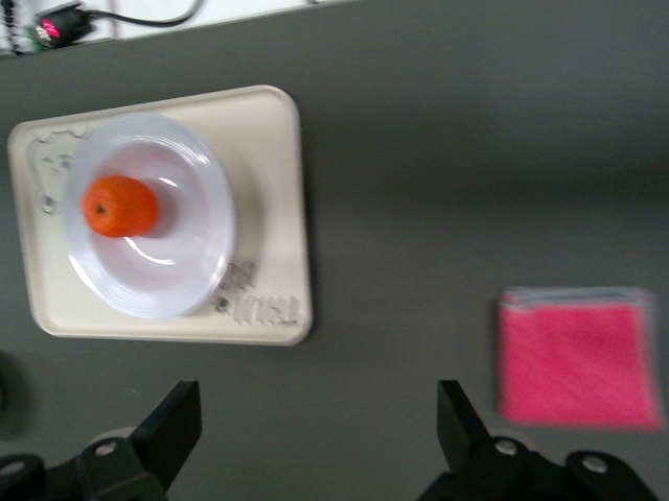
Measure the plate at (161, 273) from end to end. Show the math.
Real size ≈ 23.6 cm
Edges: (143, 113), (155, 318)
Size in pixels = √((155 - 143)² + (318 - 113)²) = 205 px
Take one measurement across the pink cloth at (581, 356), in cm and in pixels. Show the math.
Real size ≈ 11.2 cm
Edges: (581, 302), (581, 426)
Size in pixels = 426 - 302 = 124 px
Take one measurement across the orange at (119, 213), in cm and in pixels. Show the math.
Real size ≈ 6.4 cm
Edges: (119, 175), (119, 236)
Size in pixels = 236 - 175 = 61 px
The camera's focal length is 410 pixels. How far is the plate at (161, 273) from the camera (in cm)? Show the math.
Depth = focal length × real size / size in pixels = 410 × 23.6 / 205 = 47.2 cm
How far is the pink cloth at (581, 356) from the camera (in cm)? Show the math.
Depth = focal length × real size / size in pixels = 410 × 11.2 / 124 = 37.0 cm
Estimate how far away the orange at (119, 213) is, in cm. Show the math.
Depth = focal length × real size / size in pixels = 410 × 6.4 / 61 = 43.0 cm
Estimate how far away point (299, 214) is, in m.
0.420
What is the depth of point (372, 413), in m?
0.427
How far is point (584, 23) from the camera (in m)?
0.337
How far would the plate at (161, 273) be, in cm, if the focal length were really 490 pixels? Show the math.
Depth = focal length × real size / size in pixels = 490 × 23.6 / 205 = 56.4 cm
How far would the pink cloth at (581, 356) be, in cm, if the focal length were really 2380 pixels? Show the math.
Depth = focal length × real size / size in pixels = 2380 × 11.2 / 124 = 215.0 cm
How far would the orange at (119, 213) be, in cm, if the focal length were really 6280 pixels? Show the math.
Depth = focal length × real size / size in pixels = 6280 × 6.4 / 61 = 658.9 cm
